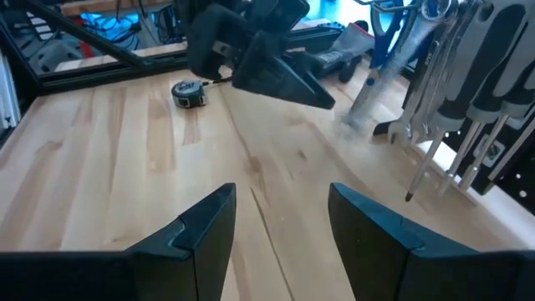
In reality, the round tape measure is 5.5cm wide.
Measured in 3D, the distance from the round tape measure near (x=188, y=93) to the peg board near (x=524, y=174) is 46.5cm.
